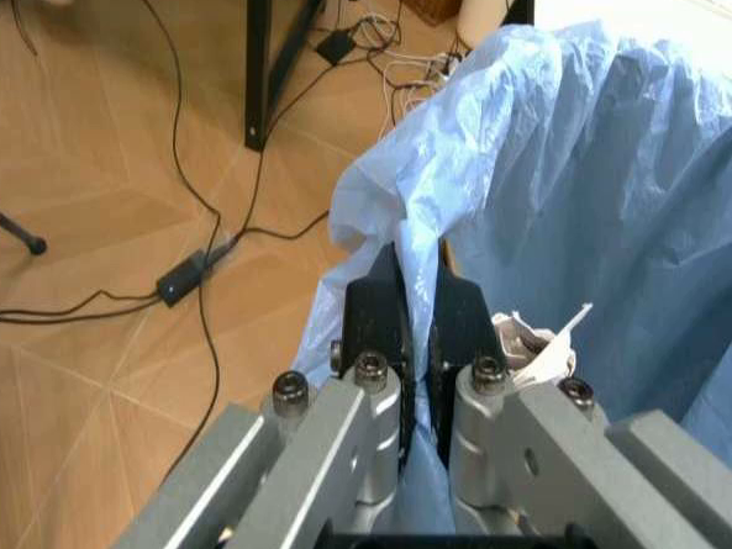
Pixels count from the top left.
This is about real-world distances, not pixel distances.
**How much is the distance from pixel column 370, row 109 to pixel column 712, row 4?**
1119 mm.

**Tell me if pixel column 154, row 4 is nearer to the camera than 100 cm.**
No.

